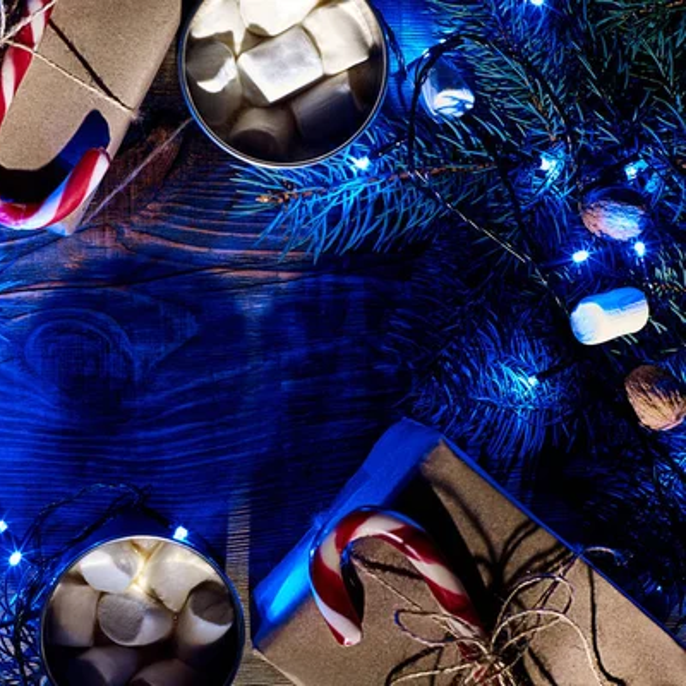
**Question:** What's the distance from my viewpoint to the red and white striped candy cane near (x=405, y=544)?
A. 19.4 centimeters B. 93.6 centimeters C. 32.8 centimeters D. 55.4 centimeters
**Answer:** D. 55.4 centimeters

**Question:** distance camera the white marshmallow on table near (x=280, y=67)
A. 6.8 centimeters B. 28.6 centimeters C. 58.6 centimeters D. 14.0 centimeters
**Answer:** C. 58.6 centimeters

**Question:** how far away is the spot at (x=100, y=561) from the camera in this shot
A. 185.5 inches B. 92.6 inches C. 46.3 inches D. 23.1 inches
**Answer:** D. 23.1 inches

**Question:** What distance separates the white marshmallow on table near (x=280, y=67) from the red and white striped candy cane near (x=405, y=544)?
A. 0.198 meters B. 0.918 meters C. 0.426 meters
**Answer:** A. 0.198 meters

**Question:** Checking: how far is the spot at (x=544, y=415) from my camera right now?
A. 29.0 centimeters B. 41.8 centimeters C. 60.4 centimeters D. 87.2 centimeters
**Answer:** C. 60.4 centimeters

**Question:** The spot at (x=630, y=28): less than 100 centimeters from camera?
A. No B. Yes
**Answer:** B. Yes

